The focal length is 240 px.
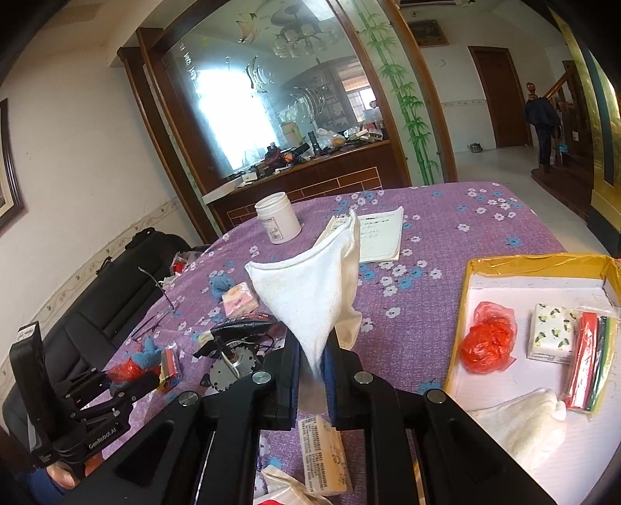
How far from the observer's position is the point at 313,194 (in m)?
1.21

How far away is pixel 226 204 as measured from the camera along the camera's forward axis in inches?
57.39

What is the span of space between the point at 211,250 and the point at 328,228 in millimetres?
392

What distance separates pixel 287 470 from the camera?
0.16 metres

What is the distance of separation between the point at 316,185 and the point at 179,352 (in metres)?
1.04

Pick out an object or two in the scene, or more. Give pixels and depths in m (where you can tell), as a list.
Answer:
- yellow box (535, 264)
- white cloth (524, 420)
- tissue pack (551, 336)
- red bag (487, 346): 0.151 m

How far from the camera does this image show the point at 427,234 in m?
0.39

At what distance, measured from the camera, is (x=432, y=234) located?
37.9 cm

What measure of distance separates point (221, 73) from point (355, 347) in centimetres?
174.1

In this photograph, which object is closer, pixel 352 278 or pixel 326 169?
pixel 352 278

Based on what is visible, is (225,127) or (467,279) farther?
(225,127)

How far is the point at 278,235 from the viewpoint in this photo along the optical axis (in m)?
0.57

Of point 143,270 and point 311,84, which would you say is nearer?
point 311,84

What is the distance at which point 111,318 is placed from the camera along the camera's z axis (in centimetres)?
97.6

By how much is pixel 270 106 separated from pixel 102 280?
4.682ft

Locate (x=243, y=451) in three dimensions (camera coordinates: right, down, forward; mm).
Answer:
(-16, 48, 47)

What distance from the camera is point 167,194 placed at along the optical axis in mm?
1652

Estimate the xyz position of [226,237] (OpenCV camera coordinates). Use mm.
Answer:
(-251, -97, 712)
